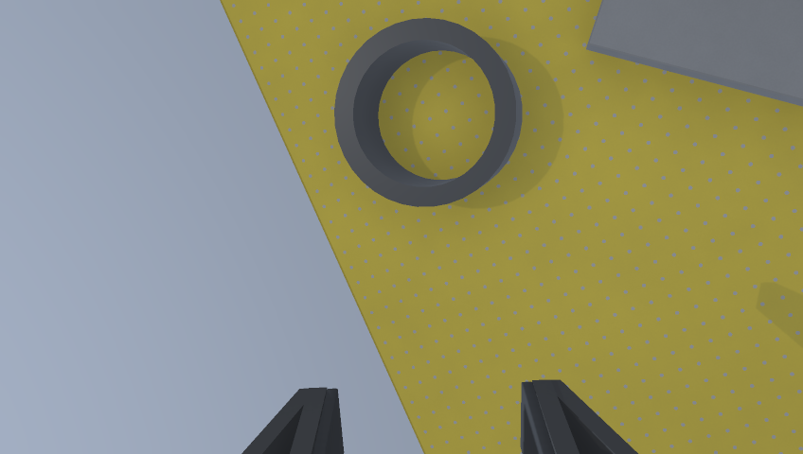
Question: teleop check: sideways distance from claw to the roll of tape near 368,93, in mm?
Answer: 28 mm left.

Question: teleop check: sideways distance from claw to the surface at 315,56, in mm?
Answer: 63 mm left.

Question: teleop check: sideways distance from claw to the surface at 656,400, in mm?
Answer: 141 mm right.

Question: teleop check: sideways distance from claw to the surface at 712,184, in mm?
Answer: 161 mm right.

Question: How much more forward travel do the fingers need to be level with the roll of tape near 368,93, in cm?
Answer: Around 27.0 cm forward.

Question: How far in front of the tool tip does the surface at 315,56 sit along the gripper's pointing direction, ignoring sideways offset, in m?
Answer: Roughly 0.309 m ahead of the tips.

